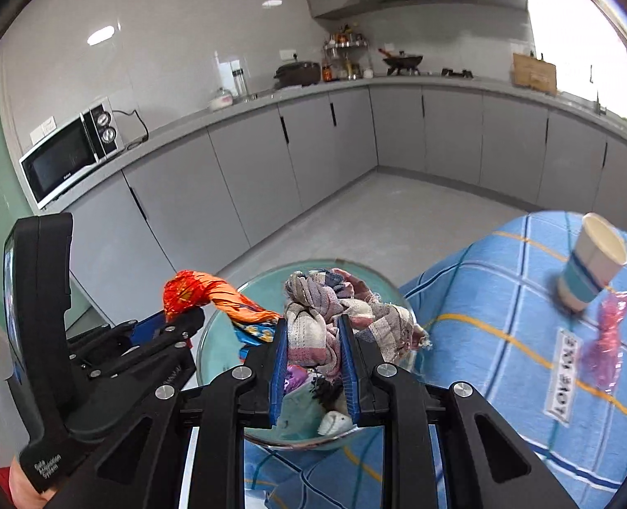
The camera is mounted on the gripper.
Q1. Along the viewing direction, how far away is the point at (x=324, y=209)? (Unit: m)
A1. roughly 1.642 m

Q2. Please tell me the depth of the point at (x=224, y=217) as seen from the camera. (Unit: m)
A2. roughly 1.137 m

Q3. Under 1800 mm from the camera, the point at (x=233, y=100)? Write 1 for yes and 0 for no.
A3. 1

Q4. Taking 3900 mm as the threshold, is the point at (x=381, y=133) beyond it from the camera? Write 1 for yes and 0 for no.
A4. 0

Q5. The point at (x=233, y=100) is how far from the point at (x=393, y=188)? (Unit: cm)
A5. roughly 122.1 cm

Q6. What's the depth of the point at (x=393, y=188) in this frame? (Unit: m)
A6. roughly 1.722 m

